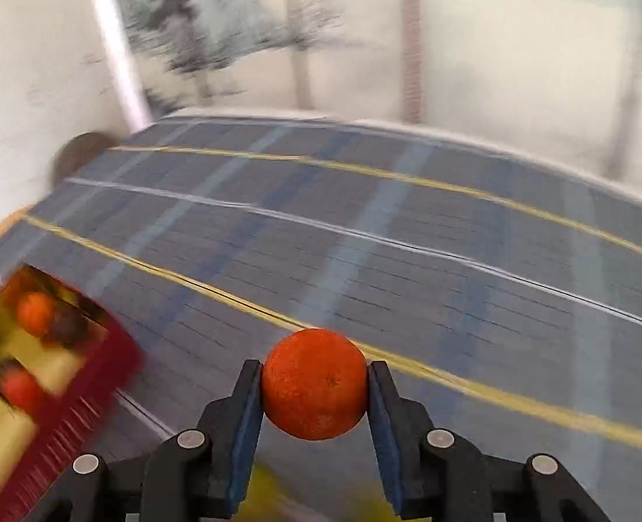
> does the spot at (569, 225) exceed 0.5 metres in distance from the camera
Nope.
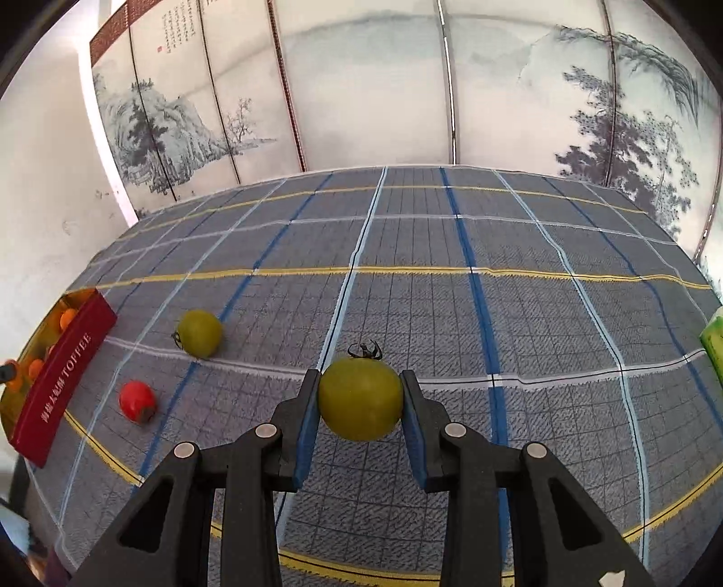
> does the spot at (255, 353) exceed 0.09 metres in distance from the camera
Yep.
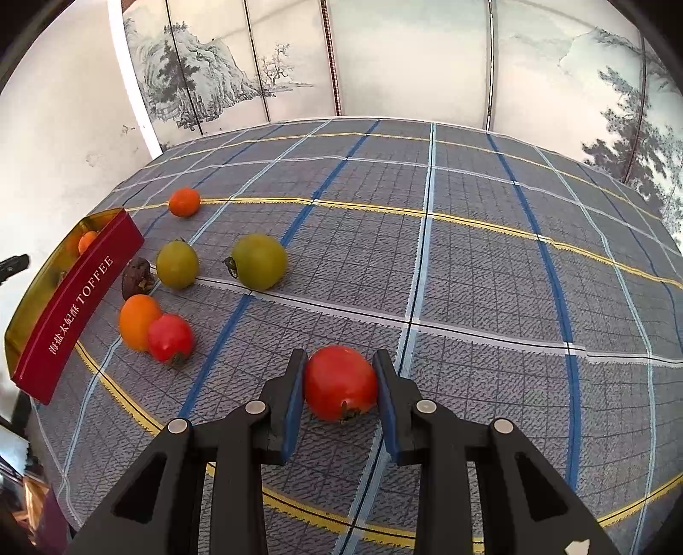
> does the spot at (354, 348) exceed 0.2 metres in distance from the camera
Nope.
